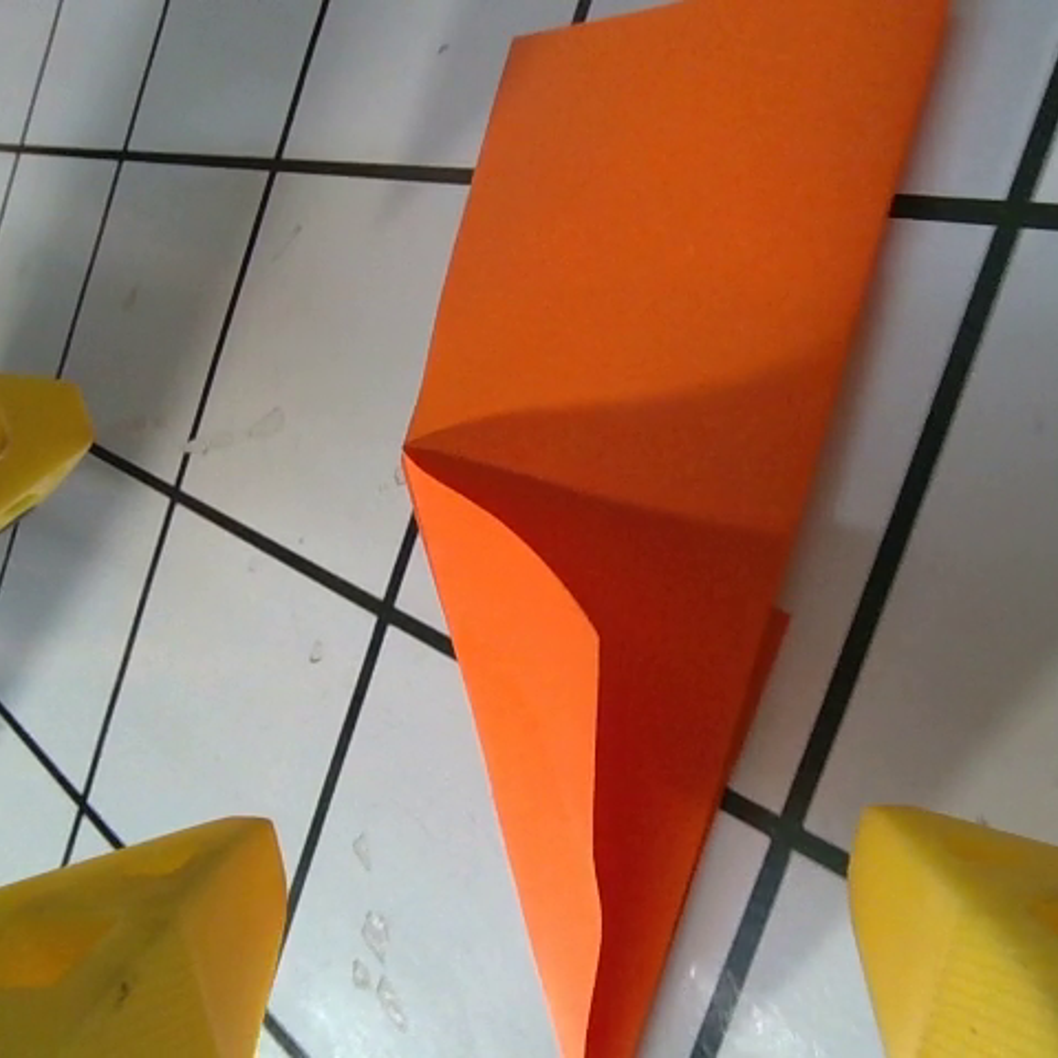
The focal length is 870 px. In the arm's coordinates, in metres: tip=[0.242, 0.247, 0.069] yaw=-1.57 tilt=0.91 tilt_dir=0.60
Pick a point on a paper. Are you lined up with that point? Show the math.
Paper: pixel (686, 177)
Going straight down, the gripper lands at: (772, 823)
Offset right in the picture ≈ -0.004 m
Offset up in the picture ≈ 0.116 m
Picture right, in the arm's axes = (cos(yaw), sin(yaw)) = (cos(-1.57), sin(-1.57)) = (0.001, -1.000)
Picture up, in the arm's axes = (-sin(yaw), cos(yaw)) = (1.000, 0.001)
Move = offset right × picture right + offset up × picture up = -0.004 × (0.001, -1.000) + 0.116 × (1.000, 0.001) = (0.116, 0.004) m
Target = tip + move = (0.242, 0.247) + (0.116, 0.004) = (0.358, 0.251) m
Length of the move = √(0.116² + 0.004²) = 0.116 m
Lined up (within 0.02 m)? 0.116 ≥ 0.02, so no
